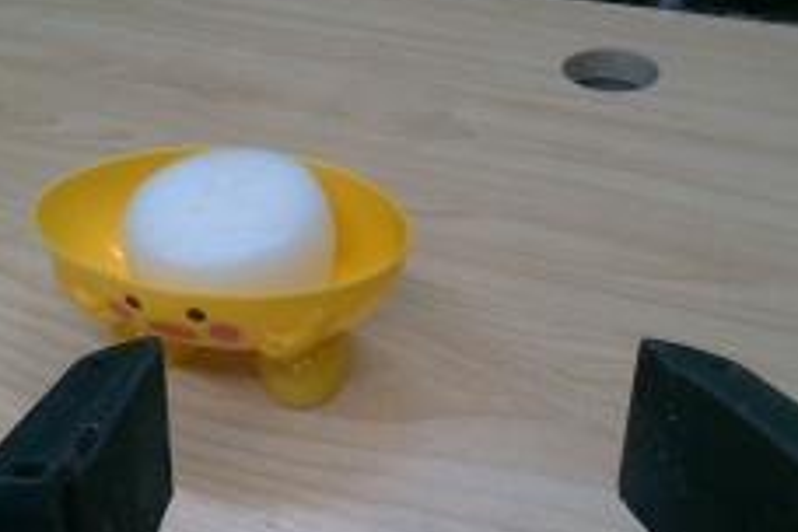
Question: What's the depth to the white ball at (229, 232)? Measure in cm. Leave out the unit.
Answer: 22.1

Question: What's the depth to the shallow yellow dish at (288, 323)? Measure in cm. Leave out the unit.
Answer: 22.0

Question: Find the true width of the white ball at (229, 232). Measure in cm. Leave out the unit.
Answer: 6.2

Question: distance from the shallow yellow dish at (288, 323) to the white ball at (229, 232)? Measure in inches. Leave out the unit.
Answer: 1.2

